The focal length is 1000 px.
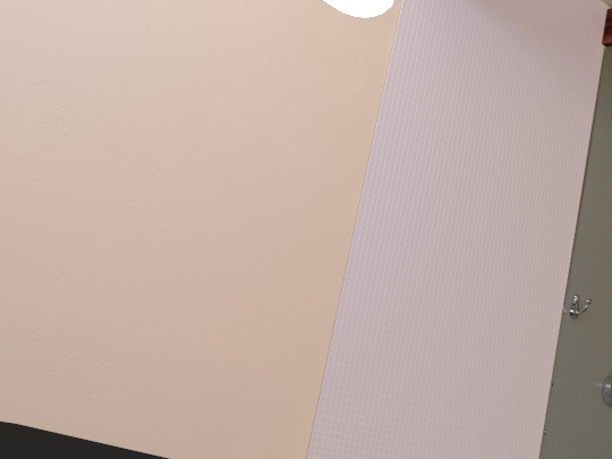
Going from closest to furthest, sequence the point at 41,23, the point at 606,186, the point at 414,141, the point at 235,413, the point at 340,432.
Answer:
the point at 41,23
the point at 235,413
the point at 340,432
the point at 414,141
the point at 606,186

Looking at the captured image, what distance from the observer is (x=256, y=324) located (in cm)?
243

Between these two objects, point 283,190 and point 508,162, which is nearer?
point 283,190

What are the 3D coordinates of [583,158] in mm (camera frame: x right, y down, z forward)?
(968, -249, 3503)

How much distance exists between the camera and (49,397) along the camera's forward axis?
6.68 ft

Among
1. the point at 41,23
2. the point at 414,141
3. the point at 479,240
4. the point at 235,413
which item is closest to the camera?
the point at 41,23

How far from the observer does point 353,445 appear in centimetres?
266

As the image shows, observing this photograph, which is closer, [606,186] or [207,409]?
[207,409]

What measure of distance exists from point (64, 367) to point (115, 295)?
190 millimetres

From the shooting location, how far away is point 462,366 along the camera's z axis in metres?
2.99

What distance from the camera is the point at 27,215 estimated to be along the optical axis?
2011mm

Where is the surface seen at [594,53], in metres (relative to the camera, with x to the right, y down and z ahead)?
(1.03, -0.62, 3.58)

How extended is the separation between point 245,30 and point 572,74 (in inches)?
58.6

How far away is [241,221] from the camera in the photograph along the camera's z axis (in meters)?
2.40

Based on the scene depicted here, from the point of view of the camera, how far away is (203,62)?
234 centimetres

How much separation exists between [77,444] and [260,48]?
140 cm

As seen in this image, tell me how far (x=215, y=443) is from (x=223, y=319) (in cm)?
29

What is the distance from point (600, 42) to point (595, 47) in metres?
0.04

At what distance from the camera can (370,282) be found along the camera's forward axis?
8.89 ft

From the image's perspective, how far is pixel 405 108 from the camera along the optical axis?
2.84 metres

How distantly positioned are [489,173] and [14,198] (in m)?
1.60

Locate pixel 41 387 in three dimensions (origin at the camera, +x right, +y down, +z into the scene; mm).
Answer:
(-533, 318, 2024)

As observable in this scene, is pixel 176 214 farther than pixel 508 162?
No
